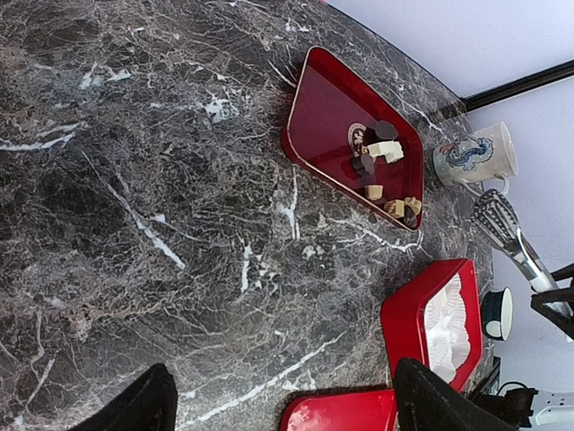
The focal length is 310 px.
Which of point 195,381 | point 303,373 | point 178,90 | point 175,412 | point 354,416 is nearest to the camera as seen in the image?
point 175,412

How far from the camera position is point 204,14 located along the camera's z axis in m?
0.267

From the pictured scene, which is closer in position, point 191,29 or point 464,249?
point 191,29

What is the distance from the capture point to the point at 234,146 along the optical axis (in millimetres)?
266

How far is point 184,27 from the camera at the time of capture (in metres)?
0.252

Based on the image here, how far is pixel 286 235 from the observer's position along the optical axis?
0.283 m

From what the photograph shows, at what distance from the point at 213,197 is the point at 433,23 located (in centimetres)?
53.4

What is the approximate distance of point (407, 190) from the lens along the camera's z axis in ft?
1.360

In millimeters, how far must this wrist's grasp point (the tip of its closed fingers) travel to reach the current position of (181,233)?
160

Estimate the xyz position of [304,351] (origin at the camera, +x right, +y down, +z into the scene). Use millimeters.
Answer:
(24, 128, 274)

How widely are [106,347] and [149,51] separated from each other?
24.2 centimetres

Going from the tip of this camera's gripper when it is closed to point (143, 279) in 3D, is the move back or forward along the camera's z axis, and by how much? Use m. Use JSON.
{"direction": "forward", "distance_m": 0.112}

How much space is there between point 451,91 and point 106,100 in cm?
80.5

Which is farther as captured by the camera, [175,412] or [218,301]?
[218,301]

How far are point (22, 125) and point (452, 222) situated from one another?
0.612 meters

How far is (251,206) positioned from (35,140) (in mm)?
186

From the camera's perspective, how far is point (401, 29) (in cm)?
47.8

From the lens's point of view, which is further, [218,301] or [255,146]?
[255,146]

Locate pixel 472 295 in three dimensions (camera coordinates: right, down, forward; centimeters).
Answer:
(30.3, 12.4, 40.8)

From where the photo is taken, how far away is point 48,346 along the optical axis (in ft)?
0.509

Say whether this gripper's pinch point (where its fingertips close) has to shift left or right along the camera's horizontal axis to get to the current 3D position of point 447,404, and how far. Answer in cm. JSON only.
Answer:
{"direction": "right", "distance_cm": 4.0}

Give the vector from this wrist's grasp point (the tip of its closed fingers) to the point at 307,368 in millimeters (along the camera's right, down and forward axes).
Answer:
(25, 93, 181)

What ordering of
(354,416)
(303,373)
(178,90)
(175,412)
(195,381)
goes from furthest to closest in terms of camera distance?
(354,416)
(303,373)
(178,90)
(195,381)
(175,412)

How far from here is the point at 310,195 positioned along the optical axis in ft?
1.014

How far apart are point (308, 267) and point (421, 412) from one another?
22.3 centimetres

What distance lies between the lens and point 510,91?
627 mm

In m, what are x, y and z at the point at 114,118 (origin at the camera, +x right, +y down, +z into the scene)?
(-0.128, -0.076, 0.207)
